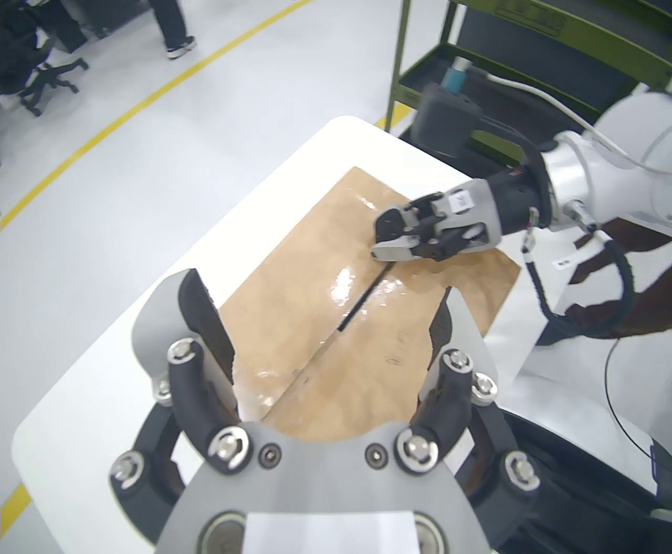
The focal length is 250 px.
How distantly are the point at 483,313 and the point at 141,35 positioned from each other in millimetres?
3293

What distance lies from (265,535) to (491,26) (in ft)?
4.564

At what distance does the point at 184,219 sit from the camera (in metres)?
1.291

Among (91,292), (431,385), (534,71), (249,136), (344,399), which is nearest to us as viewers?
(431,385)

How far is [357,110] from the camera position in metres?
1.481

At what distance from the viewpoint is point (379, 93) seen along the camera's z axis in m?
1.516

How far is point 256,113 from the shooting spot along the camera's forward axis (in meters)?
1.526

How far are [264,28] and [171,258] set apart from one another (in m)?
2.002

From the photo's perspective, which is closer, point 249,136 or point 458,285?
point 458,285

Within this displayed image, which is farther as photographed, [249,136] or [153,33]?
[153,33]

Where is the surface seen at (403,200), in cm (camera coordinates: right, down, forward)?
(9.9, -10.1, 31.9)

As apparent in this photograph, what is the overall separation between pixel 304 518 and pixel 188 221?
4.828ft

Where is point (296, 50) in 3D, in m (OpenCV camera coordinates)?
(-0.217, -1.647, 1.717)

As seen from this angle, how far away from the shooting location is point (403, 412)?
24.0cm

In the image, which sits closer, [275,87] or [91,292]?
[91,292]

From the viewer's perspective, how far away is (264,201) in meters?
0.523

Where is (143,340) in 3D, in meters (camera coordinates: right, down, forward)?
(-0.063, 0.021, 0.084)

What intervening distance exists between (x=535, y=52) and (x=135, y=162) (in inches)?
78.56

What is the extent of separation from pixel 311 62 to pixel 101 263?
5.944ft

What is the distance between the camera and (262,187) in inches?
21.08

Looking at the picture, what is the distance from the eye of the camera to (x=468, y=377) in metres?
0.078

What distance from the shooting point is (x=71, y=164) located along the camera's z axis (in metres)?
1.477

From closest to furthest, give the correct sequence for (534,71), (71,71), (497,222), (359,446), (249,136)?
(359,446), (497,222), (534,71), (249,136), (71,71)
